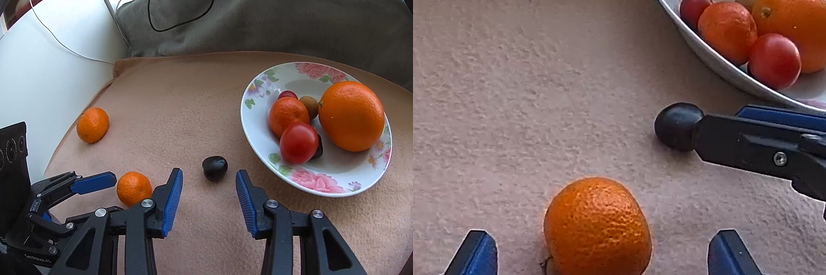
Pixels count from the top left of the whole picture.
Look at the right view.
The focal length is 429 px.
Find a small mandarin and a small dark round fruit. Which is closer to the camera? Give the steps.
Small mandarin: at (598, 235), depth ≈ 12.1 cm
Small dark round fruit: at (677, 125), depth ≈ 19.5 cm
Compare the depths: 12.1 < 19.5
Closer: small mandarin
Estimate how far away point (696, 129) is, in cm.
16.5
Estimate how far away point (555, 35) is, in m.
0.23
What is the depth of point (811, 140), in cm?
12.9
